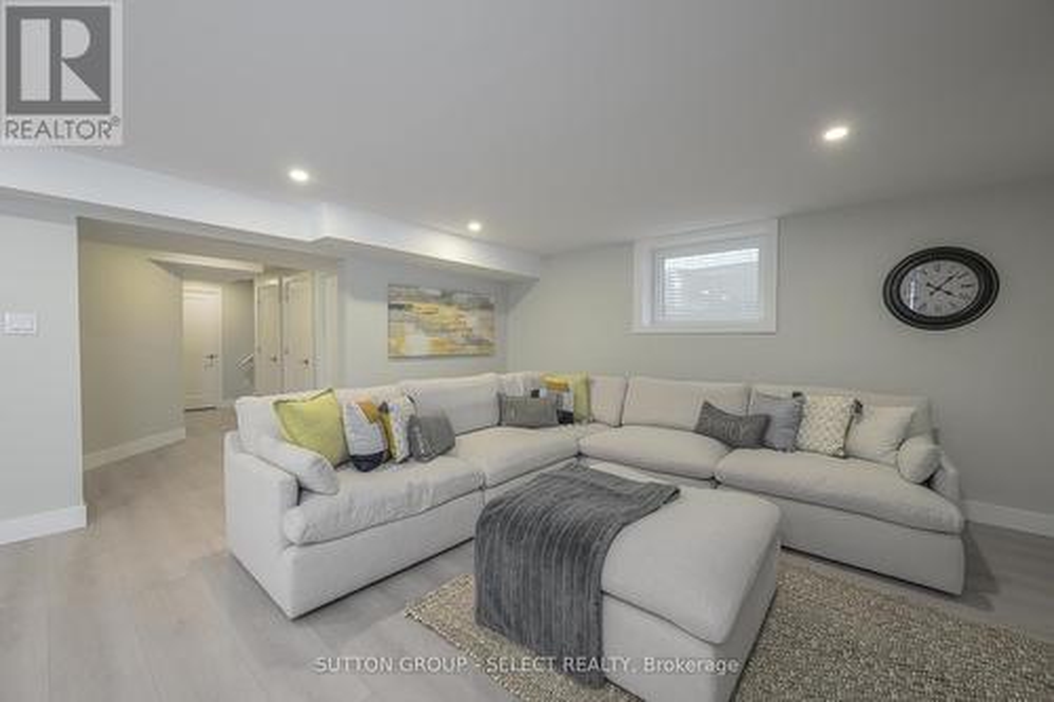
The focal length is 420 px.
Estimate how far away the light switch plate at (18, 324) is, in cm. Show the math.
Opposite edges: (0, 323), (36, 323)
True size ≈ 21.4 cm
Apparent size = 36 − 0 = 36 px
Distance from the camera = focal length × true size ÷ apparent size = 420 × 21.4 ÷ 36 = 249.7 cm
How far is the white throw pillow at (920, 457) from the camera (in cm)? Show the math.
Opposite edges: (919, 435), (919, 484)
True size ≈ 26.7 cm
Apparent size = 484 − 435 = 49 px
Distance from the camera = focal length × true size ÷ apparent size = 420 × 26.7 ÷ 49 = 228.9 cm
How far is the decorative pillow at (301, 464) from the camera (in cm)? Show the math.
Opposite edges: (258, 437), (338, 490)
True size ≈ 44.0 cm
Apparent size = √((338 − 258)² + (490 − 437)²) = 96 px
Distance from the camera = focal length × true size ÷ apparent size = 420 × 44.0 ÷ 96 = 192.5 cm
